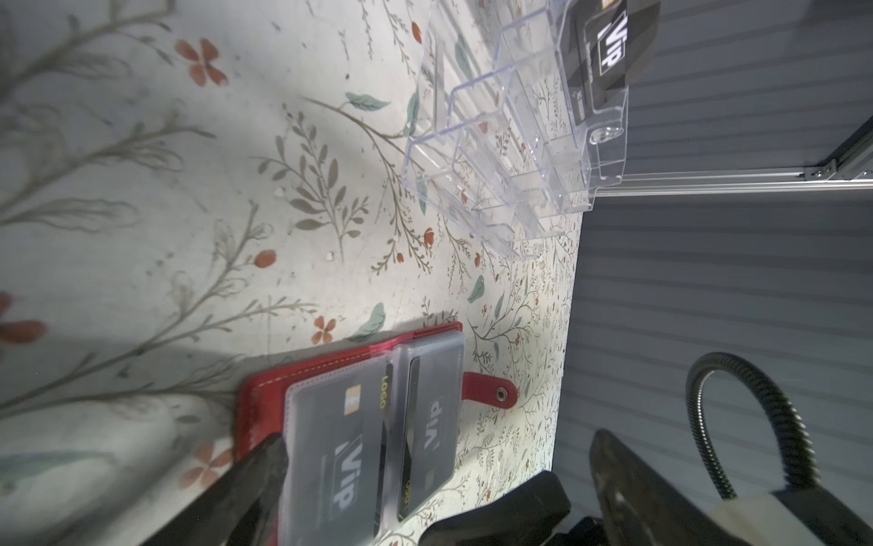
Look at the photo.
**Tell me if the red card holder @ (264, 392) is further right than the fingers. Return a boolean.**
False

